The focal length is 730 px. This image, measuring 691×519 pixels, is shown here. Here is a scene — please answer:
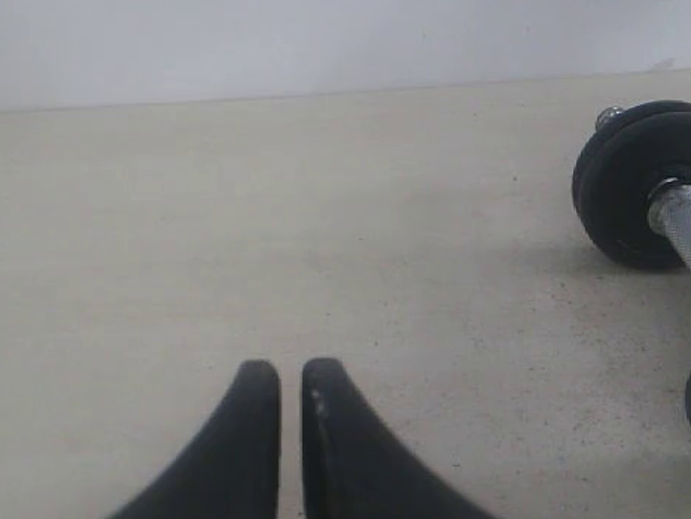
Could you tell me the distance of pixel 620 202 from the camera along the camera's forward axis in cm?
40.2

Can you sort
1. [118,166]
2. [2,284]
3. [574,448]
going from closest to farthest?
[574,448] → [2,284] → [118,166]

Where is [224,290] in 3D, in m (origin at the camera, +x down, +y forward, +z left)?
(0.018, 0.429, 0.072)

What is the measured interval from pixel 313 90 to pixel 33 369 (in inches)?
14.97

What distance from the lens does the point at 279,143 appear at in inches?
22.98

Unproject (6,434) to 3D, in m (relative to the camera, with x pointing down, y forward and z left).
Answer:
(0.083, 0.340, 0.160)

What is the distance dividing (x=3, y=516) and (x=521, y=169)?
1.308ft

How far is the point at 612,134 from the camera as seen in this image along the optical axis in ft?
1.306

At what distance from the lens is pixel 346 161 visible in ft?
1.822

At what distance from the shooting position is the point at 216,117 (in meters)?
0.628

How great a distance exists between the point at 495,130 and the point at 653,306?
0.228m

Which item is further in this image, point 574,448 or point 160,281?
point 160,281

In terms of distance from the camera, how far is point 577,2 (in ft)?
2.045

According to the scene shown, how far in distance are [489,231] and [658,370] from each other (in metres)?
0.139

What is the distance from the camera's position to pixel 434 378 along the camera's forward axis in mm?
368

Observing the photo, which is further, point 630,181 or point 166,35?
point 166,35

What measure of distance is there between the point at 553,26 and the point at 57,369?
0.488 metres

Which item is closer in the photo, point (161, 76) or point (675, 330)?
point (675, 330)

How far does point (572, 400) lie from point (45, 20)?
1.673 ft

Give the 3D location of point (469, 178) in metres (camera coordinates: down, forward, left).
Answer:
(-0.058, 0.532, -0.089)

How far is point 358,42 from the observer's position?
0.637 metres

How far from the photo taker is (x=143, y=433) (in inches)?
13.39

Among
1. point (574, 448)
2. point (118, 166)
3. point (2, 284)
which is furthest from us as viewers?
point (118, 166)
